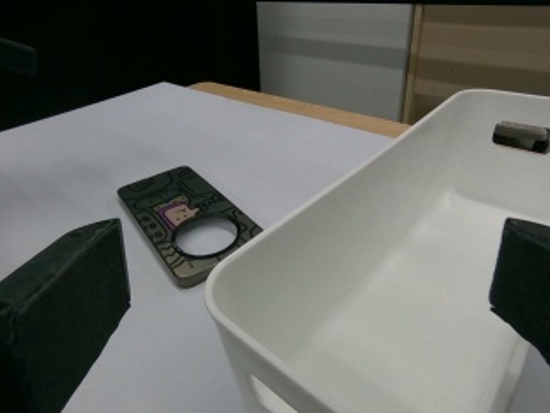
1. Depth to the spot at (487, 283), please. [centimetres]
24.6 centimetres
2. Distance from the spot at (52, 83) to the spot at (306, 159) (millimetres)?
999 millimetres
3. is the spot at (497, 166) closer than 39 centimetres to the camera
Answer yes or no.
yes
